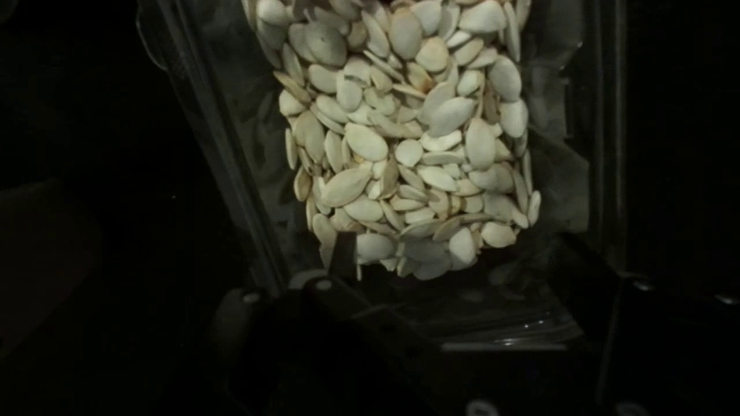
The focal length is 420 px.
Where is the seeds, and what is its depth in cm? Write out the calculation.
Location: (404, 144)
Edge pixels: (285, 142), (526, 130)
Apparent span = √((526 - 285)² + (142 - 130)²) = 241 px
True span ≈ 10.4 cm
Depth = focal length · true span / apparent span = 420 · 10.4 / 241 = 18.1 cm
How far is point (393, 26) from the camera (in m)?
0.162
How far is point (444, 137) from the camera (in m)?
0.186
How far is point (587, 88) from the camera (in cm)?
13.9
